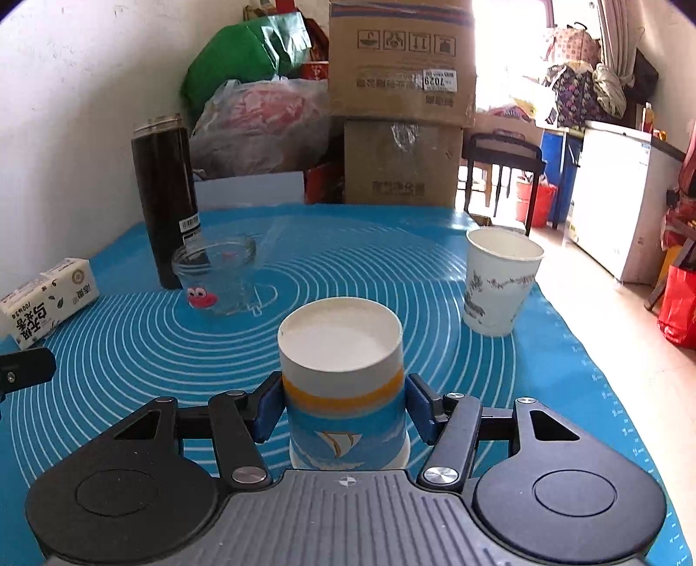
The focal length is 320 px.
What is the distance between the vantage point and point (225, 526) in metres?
0.041

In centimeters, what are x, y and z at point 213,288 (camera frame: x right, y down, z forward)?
(-11.8, -1.5, 26.6)

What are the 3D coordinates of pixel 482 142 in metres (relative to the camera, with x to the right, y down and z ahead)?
(0.286, -0.349, 0.598)

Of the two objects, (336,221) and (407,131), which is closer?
(336,221)

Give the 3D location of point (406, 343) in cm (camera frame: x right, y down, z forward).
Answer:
(4.5, 3.1, 25.6)

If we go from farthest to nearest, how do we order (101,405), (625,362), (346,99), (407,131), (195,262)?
(625,362), (407,131), (346,99), (195,262), (101,405)

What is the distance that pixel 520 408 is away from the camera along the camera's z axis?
0.082 m

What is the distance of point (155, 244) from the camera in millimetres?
310

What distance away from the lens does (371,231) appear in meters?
0.473

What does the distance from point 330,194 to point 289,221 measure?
194 mm

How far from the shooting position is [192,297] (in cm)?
26.9

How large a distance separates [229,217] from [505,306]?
0.498 meters

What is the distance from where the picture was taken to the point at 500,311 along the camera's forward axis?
243 millimetres

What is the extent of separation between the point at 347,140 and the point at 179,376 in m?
0.552

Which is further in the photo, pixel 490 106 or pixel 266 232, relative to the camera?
pixel 490 106

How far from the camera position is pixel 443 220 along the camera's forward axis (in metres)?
0.525

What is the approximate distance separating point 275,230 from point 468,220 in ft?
1.085

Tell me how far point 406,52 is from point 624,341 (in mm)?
1234

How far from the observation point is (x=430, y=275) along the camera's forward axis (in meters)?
0.355

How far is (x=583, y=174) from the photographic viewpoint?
1558 millimetres

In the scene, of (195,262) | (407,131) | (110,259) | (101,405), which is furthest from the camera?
(407,131)

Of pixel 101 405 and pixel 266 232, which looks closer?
pixel 101 405

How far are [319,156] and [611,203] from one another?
5.467 feet
